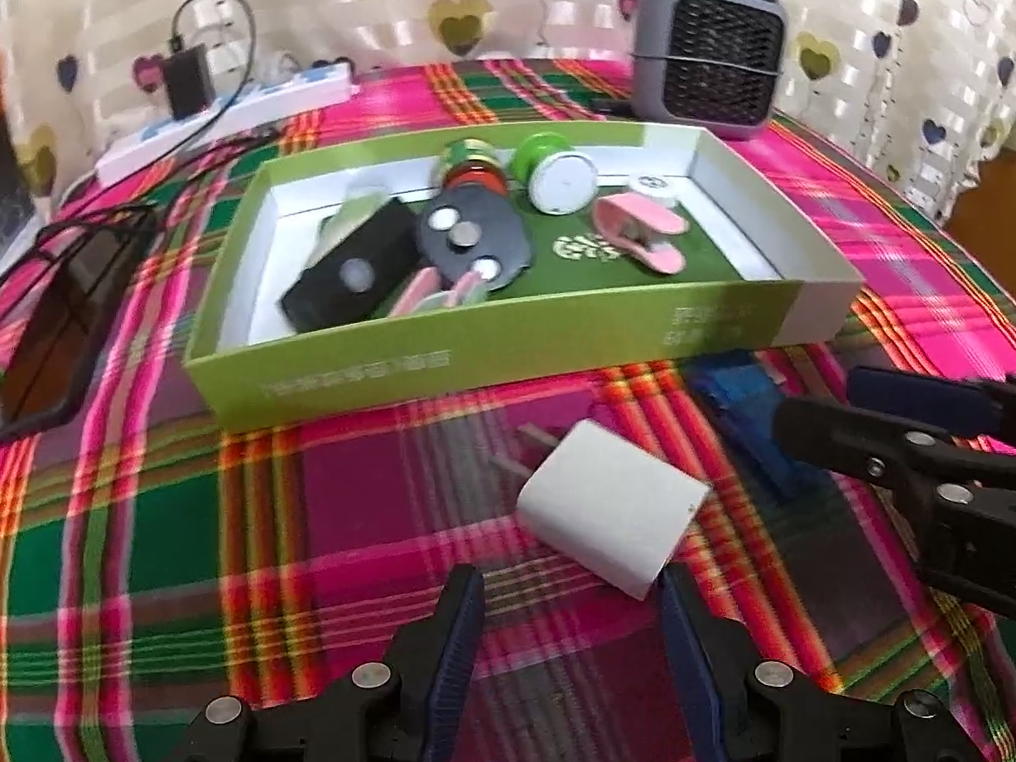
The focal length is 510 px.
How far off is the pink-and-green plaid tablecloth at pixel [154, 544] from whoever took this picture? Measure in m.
around 0.12 metres
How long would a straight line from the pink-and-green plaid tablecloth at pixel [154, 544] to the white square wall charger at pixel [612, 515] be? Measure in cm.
around 14 centimetres
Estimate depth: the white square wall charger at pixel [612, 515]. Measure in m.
around 0.12 metres
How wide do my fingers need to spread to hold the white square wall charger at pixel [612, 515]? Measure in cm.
around 4 centimetres
